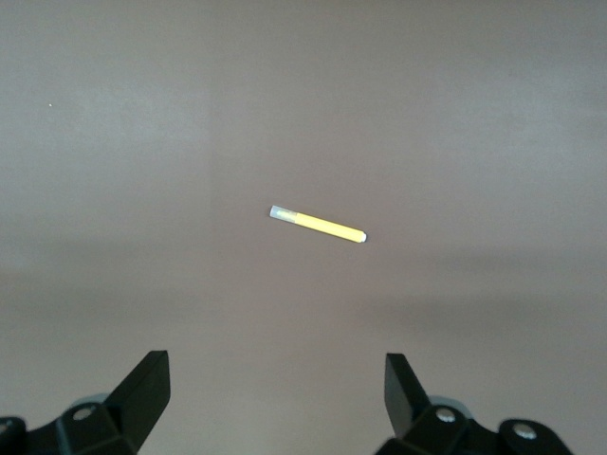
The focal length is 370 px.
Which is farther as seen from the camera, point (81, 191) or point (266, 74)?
point (81, 191)

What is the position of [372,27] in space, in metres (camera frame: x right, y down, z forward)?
(0.083, -0.253, 0.457)

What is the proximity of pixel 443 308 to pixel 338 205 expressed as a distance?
0.685 feet

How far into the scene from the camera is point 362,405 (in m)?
0.543

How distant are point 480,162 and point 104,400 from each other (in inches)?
19.26

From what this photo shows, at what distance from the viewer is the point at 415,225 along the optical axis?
496 mm

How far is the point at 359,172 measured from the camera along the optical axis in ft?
1.598

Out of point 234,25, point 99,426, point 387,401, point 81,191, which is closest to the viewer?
point 99,426

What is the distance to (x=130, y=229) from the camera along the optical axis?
1.674 feet

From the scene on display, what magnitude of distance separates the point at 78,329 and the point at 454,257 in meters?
0.553

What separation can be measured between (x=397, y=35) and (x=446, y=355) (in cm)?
44.0

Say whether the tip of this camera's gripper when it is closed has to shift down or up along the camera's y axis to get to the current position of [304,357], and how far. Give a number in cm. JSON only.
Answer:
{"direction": "down", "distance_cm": 12.8}

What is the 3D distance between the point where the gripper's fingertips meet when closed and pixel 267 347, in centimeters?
38.8

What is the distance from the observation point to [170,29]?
18.29 inches

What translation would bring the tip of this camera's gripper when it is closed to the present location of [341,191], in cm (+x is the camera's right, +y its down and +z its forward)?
(5.9, -10.9, 32.8)

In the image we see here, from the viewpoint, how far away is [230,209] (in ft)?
1.643

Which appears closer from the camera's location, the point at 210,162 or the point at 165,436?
the point at 210,162

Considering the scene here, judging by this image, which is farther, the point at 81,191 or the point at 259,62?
the point at 81,191

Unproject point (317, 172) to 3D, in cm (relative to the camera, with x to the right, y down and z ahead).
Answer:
(1.5, -7.4, 48.9)

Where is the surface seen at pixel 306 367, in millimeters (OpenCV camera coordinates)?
(1, 202, 535)

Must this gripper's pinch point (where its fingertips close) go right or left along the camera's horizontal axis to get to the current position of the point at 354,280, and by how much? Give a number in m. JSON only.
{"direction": "right", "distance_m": 0.078}

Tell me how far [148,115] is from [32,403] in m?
0.477

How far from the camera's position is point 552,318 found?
1.679ft

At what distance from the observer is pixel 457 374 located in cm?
53.0

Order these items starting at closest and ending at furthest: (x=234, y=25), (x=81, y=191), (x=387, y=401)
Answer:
(x=387, y=401), (x=234, y=25), (x=81, y=191)

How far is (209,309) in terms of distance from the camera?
20.71 inches

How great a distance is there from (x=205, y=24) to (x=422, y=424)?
0.505 metres
